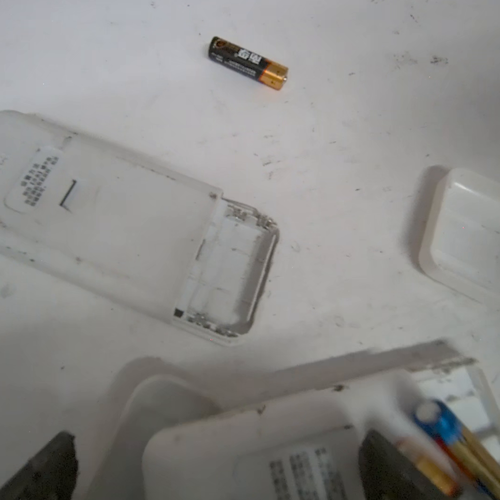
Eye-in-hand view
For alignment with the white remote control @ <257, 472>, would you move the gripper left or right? right
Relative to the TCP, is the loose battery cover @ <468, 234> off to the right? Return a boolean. true
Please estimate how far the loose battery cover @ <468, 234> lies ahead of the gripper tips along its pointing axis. about 7.3 centimetres
